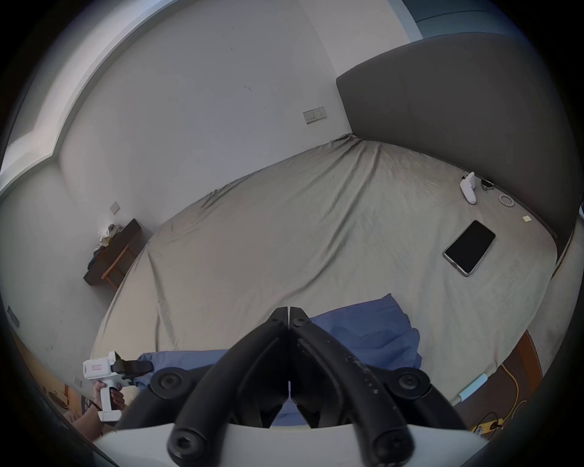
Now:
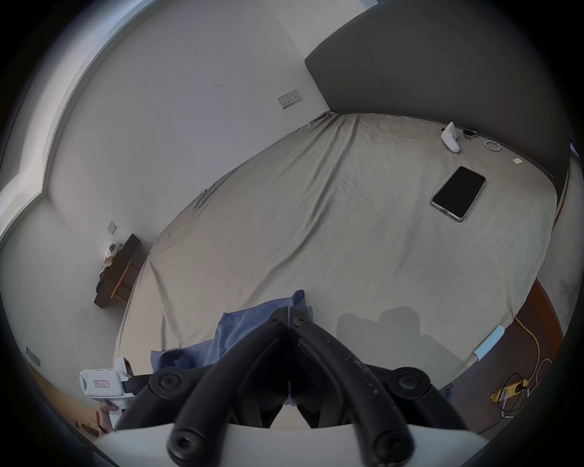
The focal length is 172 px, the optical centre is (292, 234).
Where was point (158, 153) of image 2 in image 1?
[174, 145]
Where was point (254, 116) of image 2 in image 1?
[277, 126]
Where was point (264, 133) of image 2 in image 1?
[284, 145]
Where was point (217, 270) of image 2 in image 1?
[223, 282]
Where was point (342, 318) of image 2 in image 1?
hidden
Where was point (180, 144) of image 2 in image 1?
[198, 140]
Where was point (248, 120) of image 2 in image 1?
[271, 129]
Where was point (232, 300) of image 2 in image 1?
[238, 318]
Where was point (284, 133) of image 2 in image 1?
[303, 149]
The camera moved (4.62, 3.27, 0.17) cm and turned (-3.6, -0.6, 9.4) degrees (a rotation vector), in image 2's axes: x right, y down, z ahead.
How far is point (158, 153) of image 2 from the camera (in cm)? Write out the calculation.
Same point in image 1: (174, 145)
Lens distortion: too large to triangulate
Depth ≈ 104.0 cm
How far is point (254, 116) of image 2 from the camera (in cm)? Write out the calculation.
Same point in image 1: (277, 126)
Lens distortion: too large to triangulate
Depth ≈ 109.4 cm
